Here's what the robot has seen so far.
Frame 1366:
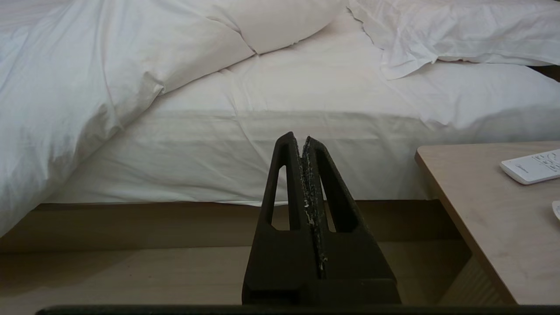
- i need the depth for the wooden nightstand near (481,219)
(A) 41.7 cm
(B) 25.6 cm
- A
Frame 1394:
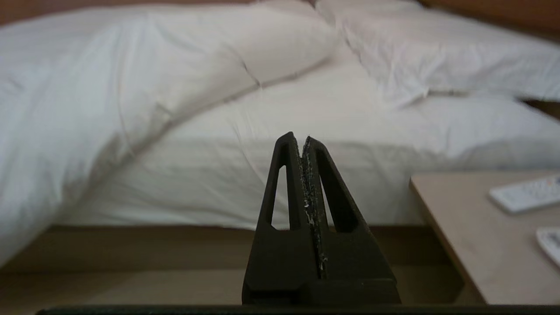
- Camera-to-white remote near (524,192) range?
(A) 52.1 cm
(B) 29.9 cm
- A
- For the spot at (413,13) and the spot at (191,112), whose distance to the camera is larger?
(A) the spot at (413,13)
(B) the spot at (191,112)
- A
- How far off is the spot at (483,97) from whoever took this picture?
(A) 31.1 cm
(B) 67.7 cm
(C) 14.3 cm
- B
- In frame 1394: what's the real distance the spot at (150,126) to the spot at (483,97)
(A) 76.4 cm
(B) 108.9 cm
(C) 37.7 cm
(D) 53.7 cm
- A
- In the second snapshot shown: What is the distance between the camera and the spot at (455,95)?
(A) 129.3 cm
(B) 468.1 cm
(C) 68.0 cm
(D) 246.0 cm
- C
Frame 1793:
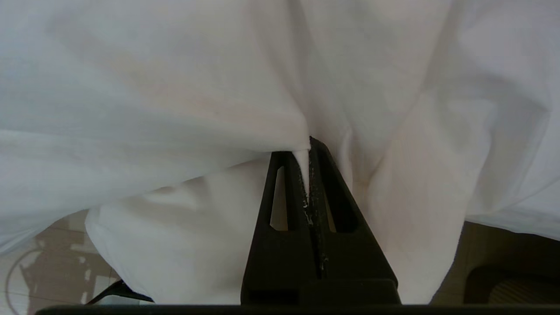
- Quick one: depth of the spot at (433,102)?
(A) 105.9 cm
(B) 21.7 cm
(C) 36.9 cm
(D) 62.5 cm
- B
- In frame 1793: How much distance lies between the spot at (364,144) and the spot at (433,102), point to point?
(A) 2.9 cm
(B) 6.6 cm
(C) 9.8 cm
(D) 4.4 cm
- B
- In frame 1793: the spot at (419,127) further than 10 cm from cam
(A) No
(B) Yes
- B
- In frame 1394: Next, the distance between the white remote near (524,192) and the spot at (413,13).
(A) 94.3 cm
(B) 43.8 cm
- A
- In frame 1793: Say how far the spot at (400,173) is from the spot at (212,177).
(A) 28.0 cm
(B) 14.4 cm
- B
